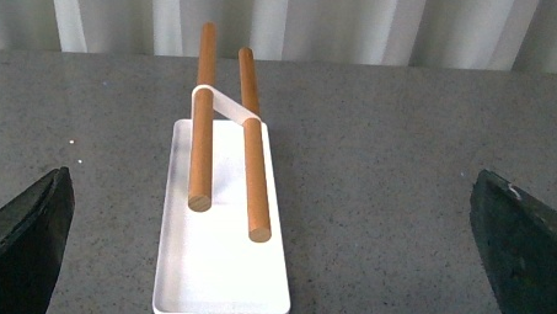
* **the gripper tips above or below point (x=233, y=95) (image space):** below
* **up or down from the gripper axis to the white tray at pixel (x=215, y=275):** down
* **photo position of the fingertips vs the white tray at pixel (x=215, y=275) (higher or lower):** higher
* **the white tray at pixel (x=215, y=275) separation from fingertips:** 328 mm
